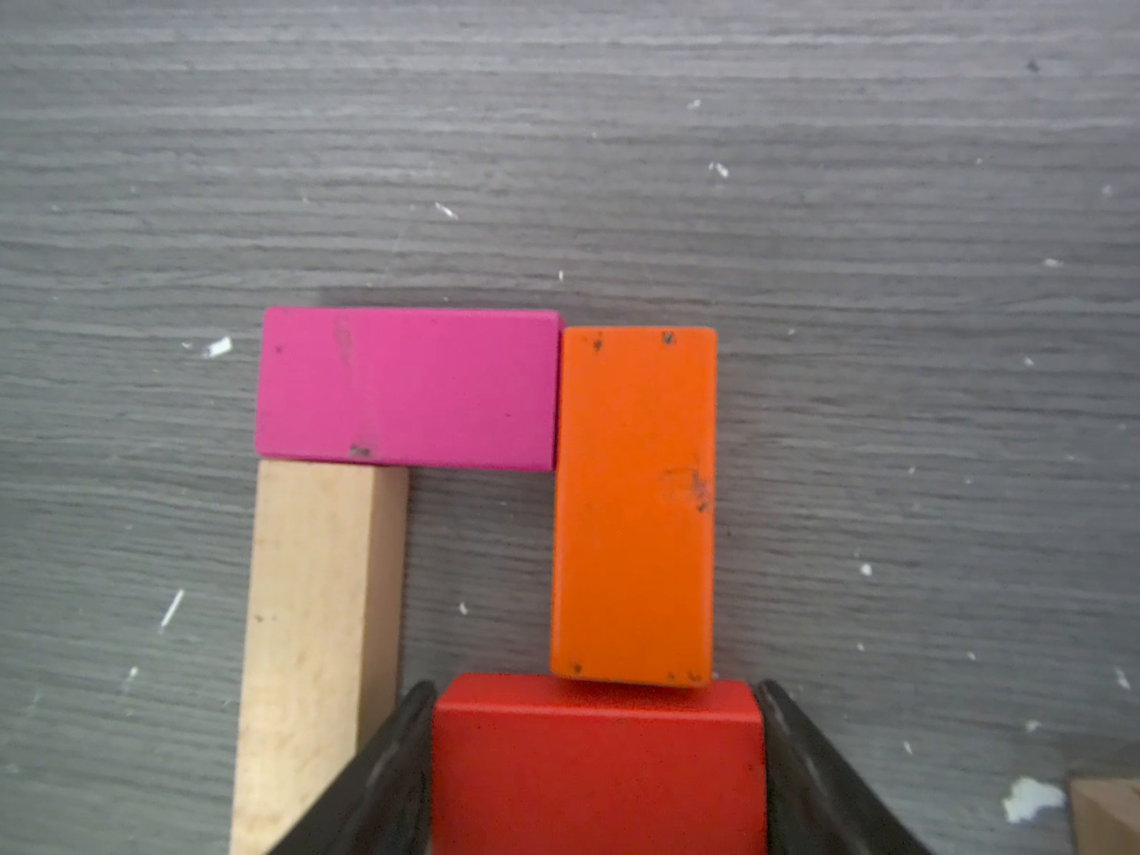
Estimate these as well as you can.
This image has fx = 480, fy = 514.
the tan stem near (x=315, y=628) → the red block near (x=598, y=771) length (millimetres) ... 57
required jaw opening for the orange block near (x=631, y=504) (millimetres) ... 28
depth to the orange block near (x=631, y=504) (millimetres) ... 85
